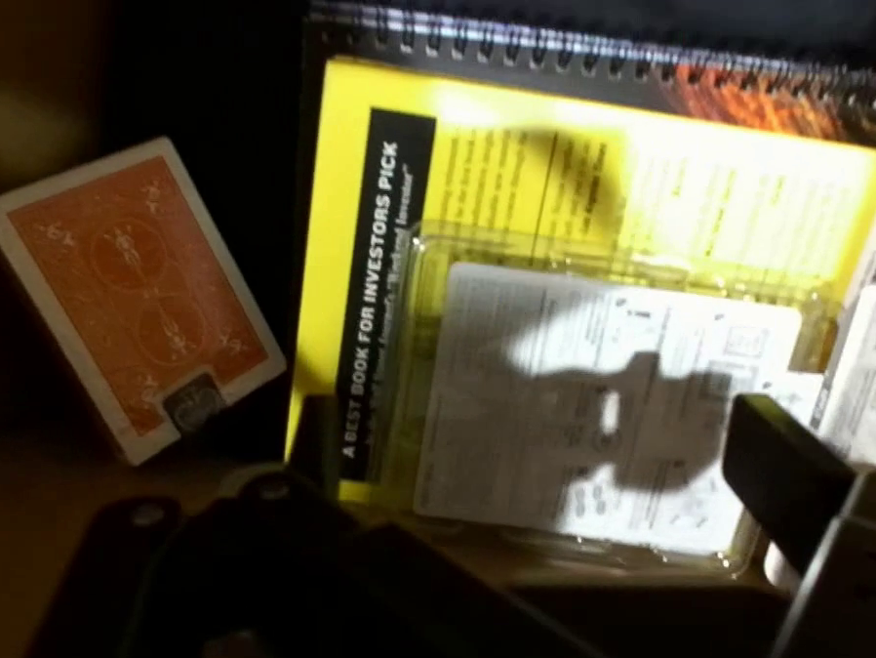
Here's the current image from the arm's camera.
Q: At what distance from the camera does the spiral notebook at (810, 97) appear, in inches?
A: 9.0 inches
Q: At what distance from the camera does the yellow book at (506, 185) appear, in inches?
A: 8.9 inches
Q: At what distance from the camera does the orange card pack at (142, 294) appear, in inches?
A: 9.9 inches
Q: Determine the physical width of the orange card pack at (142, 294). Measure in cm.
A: 6.8 centimeters
